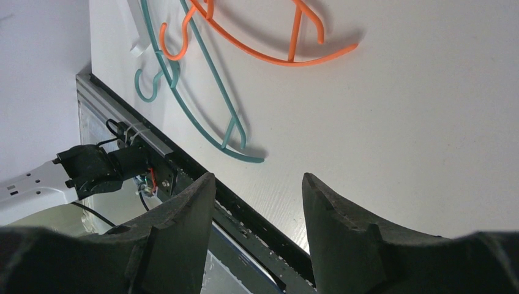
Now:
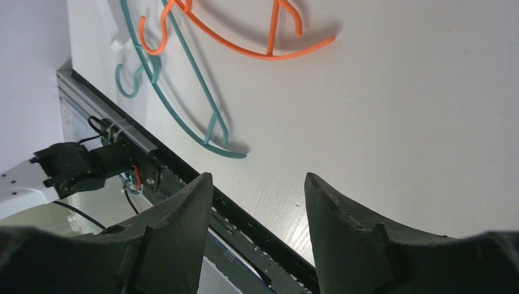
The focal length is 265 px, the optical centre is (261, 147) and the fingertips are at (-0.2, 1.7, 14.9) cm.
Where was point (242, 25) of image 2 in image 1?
[263, 32]
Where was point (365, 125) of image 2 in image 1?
[386, 132]
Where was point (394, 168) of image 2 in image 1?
[416, 175]
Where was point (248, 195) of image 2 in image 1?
[265, 199]
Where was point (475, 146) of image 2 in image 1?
[501, 153]
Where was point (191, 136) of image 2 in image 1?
[209, 140]
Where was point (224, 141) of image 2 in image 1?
[241, 145]
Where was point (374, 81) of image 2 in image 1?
[396, 88]
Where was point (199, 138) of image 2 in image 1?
[217, 142]
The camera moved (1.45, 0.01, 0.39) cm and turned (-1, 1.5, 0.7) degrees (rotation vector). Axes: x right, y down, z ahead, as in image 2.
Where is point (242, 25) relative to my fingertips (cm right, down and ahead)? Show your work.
Match in image 1: (263, 32)
Lens distortion: small
Without the rotation = (263, 32) rotated by (1, -1.5, -0.7) degrees = (255, 26)
Parallax in x = 255 − 242 = 13 px
Pixels from centre = 255 − 261 = -6 px
Depth = (focal length × move right − pixels from centre × move ahead) ÷ parallax = (265 × 1.45 − (-6) × 0.39) ÷ 13 = (384.25 − (-2.34)) ÷ 13 = 386.59 ÷ 13 = 29.7 cm
Right of the camera = (x − centre x) × depth ÷ focal length = (242 − 261) × 29.7 ÷ 265 = -2.1 cm
Down from the camera = (y − centre y) × depth ÷ focal length = (25 − 147) × 29.7 ÷ 265 = -13.7 cm
Offset = (right, down, depth) − fingertips = (-2.1, -13.7, 29.7) − (-0.2, 1.7, 14.9) = (-1.9, -15.4, 14.8) cm
Between the fingers? no
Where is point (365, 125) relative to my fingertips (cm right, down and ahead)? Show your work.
Match in image 1: (386, 132)
Lens distortion: small
Without the rotation = (386, 132) rotated by (1, -1.5, -0.7) degrees = (378, 126)
Parallax in x = 378 − 365 = 13 px
Pixels from centre = 378 − 261 = 117 px
Depth = (focal length × move right − pixels from centre × move ahead) ÷ parallax = (265 × 1.45 − 117 × 0.39) ÷ 13 = (384.25 − 45.63) ÷ 13 = 338.62 ÷ 13 = 26.0 cm
Right of the camera = (x − centre x) × depth ÷ focal length = (365 − 261) × 26.0 ÷ 265 = 10.2 cm
Down from the camera = (y − centre y) × depth ÷ focal length = (125 − 147) × 26.0 ÷ 265 = -2.2 cm
Offset = (right, down, depth) − fingertips = (10.2, -2.2, 26.0) − (-0.2, 1.7, 14.9) = (10.4, -3.9, 11.1) cm
Between the fingers? no
